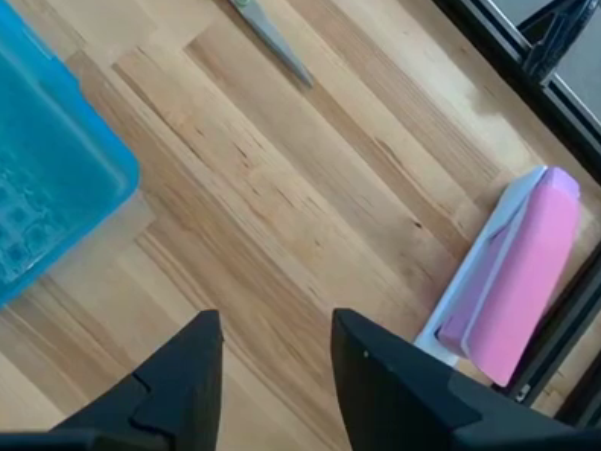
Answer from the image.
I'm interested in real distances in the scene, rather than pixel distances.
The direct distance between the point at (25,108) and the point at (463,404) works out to 0.326 metres.
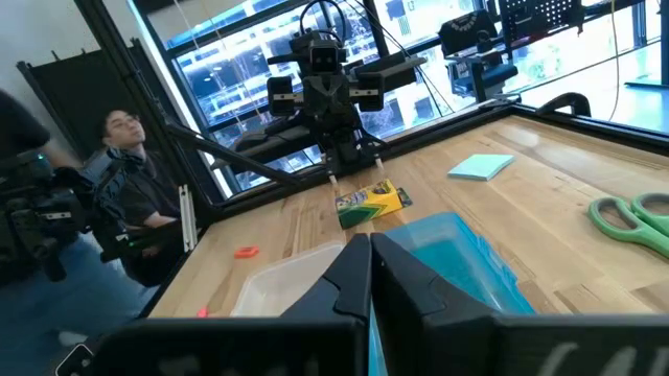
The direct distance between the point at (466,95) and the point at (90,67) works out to 2.993 metres.
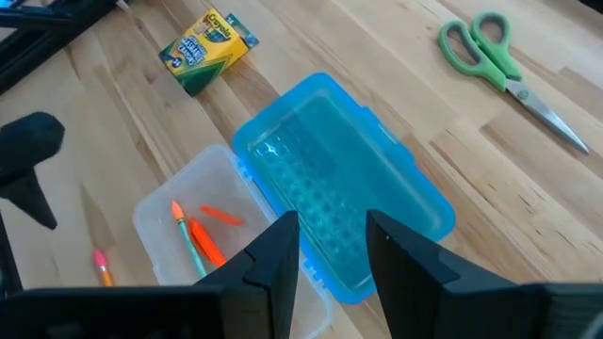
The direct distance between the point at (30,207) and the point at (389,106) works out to 0.376 metres.
